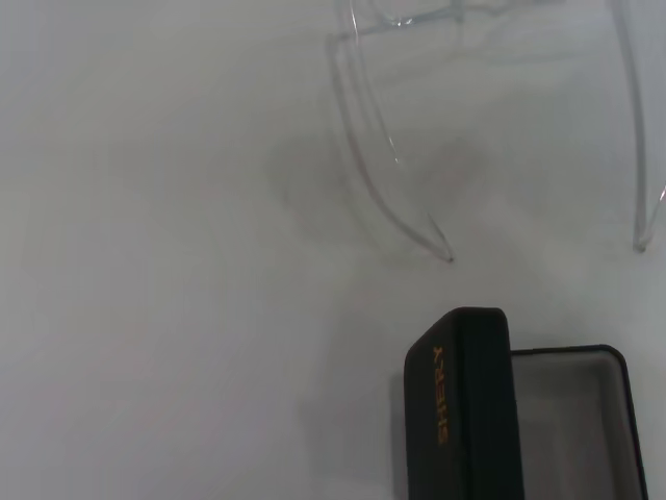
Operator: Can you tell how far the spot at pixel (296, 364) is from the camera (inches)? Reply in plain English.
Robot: Maybe 11.5 inches.
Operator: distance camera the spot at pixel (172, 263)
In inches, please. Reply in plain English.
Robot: The spot at pixel (172, 263) sits about 12.9 inches away.
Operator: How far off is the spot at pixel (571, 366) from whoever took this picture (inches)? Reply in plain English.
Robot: Close to 10.5 inches.
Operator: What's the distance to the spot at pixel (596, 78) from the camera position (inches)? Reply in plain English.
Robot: 12.2 inches from the camera.
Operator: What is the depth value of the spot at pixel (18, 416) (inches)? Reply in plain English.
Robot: 12.4 inches.
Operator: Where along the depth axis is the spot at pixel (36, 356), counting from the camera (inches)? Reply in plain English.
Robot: The spot at pixel (36, 356) sits about 12.8 inches away.
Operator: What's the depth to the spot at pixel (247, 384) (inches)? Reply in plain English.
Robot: Somewhere near 11.6 inches.
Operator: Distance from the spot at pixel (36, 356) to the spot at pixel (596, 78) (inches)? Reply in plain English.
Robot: Roughly 12.2 inches in a straight line.
